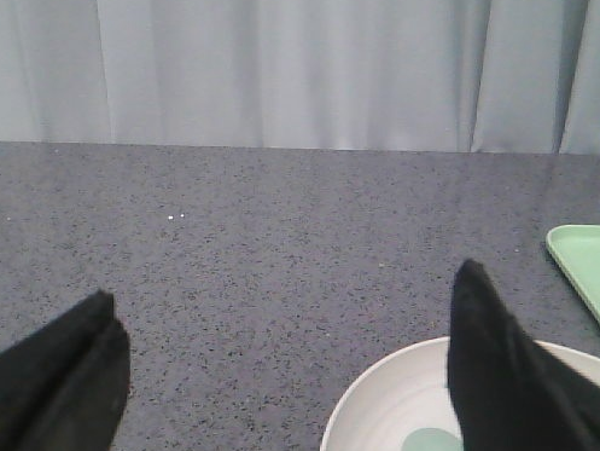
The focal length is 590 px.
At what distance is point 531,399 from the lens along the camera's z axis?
8.6cm

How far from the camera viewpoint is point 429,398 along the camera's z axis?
1.207 ft

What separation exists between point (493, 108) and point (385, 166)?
0.496ft

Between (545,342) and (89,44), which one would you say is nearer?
(545,342)

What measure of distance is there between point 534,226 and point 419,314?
0.651ft

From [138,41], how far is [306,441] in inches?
19.71

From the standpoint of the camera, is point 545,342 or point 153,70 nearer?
point 545,342

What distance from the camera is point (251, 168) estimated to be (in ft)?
2.24

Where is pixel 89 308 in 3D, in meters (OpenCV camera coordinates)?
(-0.035, 0.014, 0.099)

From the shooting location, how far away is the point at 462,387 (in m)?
0.11

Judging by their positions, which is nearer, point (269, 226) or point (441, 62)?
point (269, 226)

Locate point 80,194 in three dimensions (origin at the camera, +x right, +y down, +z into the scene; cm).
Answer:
(-22.8, -3.3, 61.6)

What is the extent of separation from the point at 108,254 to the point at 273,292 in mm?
154

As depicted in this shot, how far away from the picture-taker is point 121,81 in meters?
0.69

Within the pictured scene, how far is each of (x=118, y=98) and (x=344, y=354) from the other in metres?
0.45

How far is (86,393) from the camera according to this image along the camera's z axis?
3.61 inches

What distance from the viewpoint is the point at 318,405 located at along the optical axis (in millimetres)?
374

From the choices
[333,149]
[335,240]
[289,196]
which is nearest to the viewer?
[335,240]

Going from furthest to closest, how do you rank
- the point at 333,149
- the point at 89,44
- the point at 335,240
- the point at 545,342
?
the point at 333,149 → the point at 89,44 → the point at 335,240 → the point at 545,342

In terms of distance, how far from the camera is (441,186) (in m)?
0.66

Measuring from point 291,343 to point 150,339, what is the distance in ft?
0.33

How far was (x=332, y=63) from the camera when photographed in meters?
0.69

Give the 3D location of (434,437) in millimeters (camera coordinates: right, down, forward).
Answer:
(75, 118, 337)
